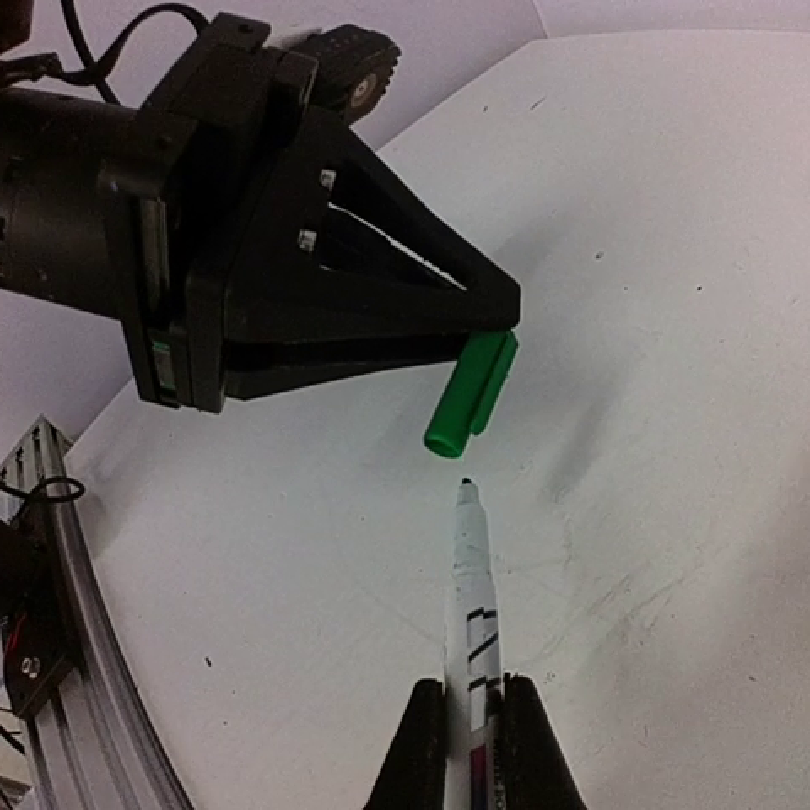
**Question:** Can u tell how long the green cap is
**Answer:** 3.8 cm

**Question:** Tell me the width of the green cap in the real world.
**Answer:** 1.4 cm

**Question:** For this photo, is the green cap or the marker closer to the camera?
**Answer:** the marker

